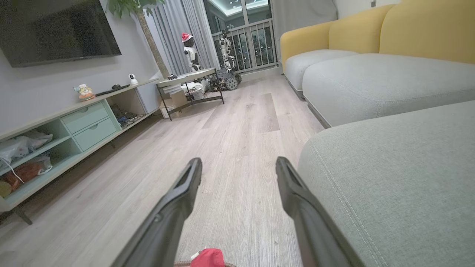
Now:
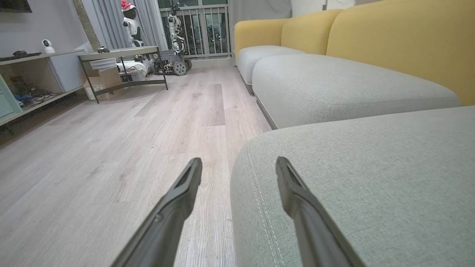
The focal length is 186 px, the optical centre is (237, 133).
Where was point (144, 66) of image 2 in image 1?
[202, 86]
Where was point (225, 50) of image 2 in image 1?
[271, 61]
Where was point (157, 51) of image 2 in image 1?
[214, 72]
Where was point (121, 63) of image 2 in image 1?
[184, 85]
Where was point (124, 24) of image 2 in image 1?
[185, 53]
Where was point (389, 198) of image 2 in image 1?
[423, 164]
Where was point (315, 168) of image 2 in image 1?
[366, 149]
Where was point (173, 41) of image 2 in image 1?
[225, 61]
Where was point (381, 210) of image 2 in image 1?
[415, 170]
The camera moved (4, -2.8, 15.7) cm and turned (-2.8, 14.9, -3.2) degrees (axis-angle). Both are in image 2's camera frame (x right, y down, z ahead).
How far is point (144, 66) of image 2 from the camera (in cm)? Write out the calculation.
Match in image 1: (202, 86)
Lens distortion: small
Corrected for the turn = (202, 86) rotated by (2.8, -14.9, 3.2) degrees = (150, 68)
Disparity in x = 150 - 144 = 6 px, too small to triangulate
Depth: about 286.6 cm
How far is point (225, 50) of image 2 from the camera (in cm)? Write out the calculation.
Match in image 1: (271, 61)
Lens distortion: small
Corrected for the turn = (271, 61) rotated by (2.8, -14.9, 3.2) degrees = (227, 52)
Disparity in x = 227 - 225 = 2 px, too small to triangulate
Depth: about 361.6 cm
